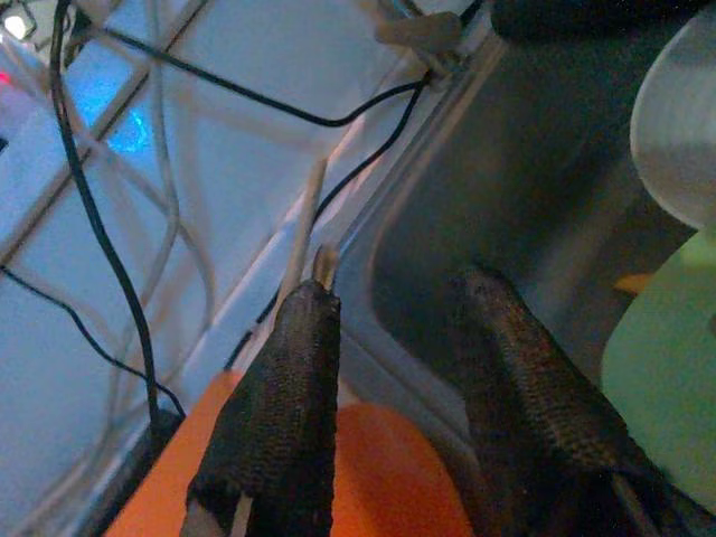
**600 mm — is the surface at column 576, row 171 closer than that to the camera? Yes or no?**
yes

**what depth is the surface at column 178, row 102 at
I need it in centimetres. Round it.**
36 cm

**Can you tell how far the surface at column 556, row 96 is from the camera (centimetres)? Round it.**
39 cm

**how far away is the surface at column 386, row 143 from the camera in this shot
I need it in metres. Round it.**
0.42 m

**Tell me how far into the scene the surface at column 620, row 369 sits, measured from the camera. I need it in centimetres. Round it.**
29 cm

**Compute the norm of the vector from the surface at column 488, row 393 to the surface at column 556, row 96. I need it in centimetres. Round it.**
38 cm

